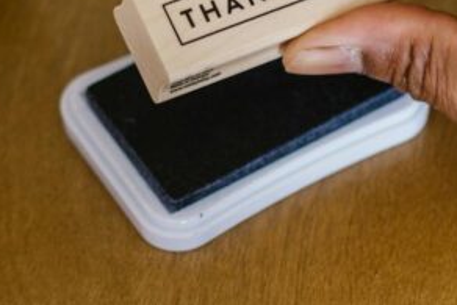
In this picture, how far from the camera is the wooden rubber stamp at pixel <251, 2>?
Approx. 54.8 cm
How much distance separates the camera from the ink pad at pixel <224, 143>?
Approx. 55.3 cm
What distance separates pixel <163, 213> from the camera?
Approx. 54.9 cm
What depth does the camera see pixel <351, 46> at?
Approx. 54.8 cm
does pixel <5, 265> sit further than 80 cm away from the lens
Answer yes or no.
No
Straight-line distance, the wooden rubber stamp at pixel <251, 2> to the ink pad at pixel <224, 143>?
Approx. 3.4 cm
